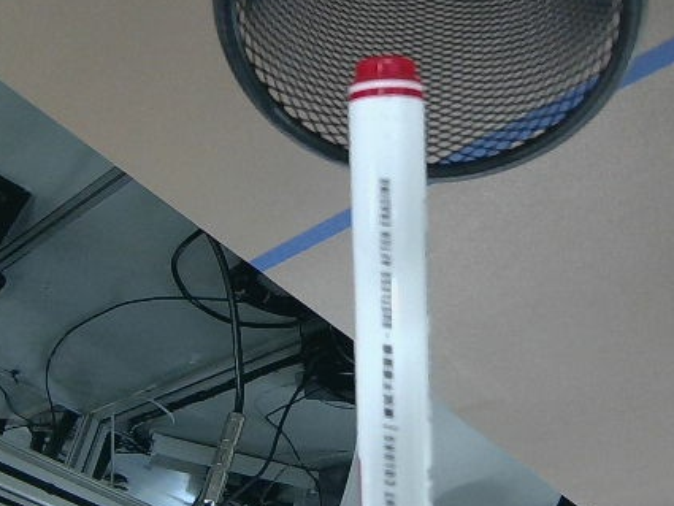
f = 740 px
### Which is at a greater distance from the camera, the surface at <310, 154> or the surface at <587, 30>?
the surface at <310, 154>

